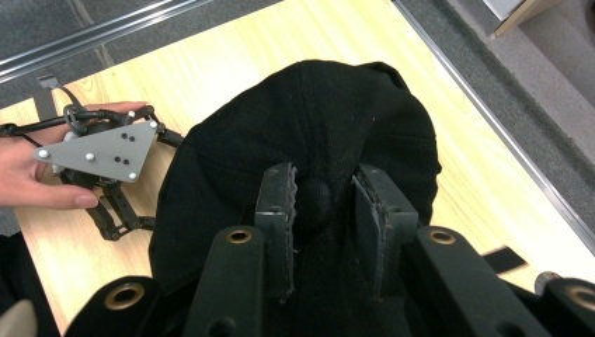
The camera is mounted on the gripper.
What's the additional depth of pixel (49,316) compared with the little round button near (319,201)? 11.1 inches
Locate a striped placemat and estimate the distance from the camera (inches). no striped placemat visible
As seen in the photo, which lies farther from the camera: pixel (25,218) or pixel (96,32)? pixel (96,32)
Which has the larger depth value, pixel (163,40) or pixel (104,146)? pixel (163,40)
